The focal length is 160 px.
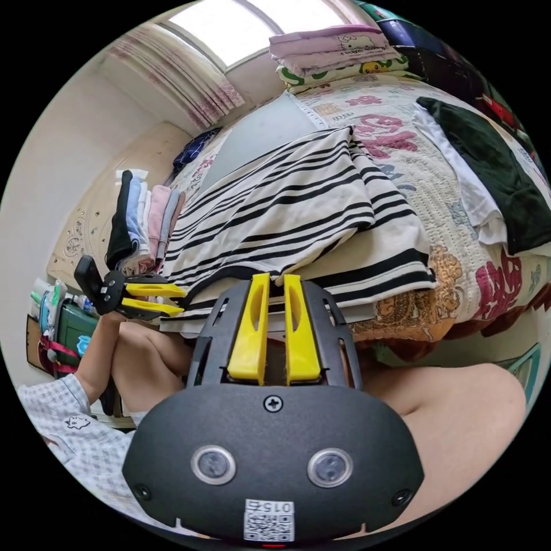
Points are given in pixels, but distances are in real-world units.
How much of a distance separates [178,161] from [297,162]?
1.85m

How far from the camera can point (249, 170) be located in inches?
16.65

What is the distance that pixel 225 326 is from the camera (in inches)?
3.10

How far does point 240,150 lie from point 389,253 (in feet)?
2.63

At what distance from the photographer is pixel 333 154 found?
10.40 inches

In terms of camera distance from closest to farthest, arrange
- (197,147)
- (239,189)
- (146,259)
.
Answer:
(239,189)
(146,259)
(197,147)

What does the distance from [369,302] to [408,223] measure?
135mm

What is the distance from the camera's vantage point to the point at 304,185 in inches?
11.23

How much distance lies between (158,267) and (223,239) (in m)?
0.46

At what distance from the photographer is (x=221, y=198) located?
0.44 m

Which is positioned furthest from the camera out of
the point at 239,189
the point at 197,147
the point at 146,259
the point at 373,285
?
the point at 197,147

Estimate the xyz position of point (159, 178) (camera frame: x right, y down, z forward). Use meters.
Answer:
(-1.274, -1.144, 1.360)

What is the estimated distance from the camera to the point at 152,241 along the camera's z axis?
0.59 metres

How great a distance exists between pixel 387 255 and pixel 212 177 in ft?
2.56

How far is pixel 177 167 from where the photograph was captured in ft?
4.60

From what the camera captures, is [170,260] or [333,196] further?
[170,260]

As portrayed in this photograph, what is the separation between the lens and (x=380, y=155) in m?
0.27

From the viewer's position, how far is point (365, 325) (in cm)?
22.3

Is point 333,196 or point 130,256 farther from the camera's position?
point 130,256

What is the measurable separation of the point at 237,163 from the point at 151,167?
1619 millimetres

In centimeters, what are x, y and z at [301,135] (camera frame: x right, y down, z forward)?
(10.0, -49.7, 42.3)

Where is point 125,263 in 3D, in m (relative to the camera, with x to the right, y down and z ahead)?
(-0.597, -0.065, 0.503)

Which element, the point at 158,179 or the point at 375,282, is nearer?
the point at 375,282
